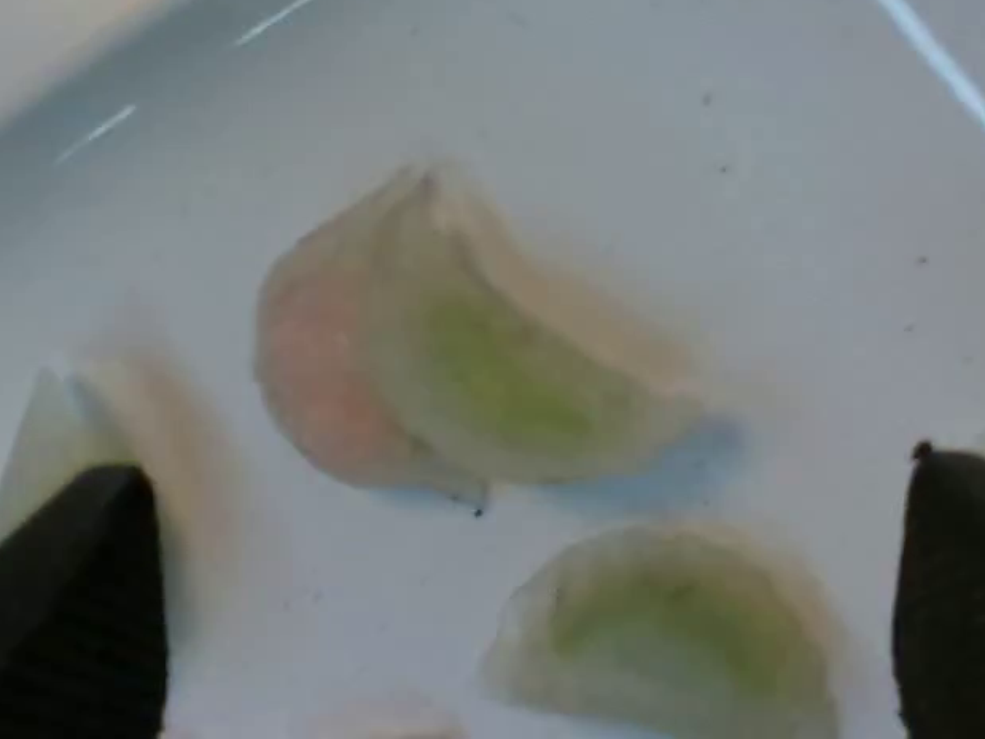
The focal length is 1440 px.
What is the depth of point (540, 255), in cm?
20.6
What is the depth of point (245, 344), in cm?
21.3
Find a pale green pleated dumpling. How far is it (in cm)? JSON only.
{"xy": [654, 641], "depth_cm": 19.8}
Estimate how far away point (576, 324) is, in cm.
20.5
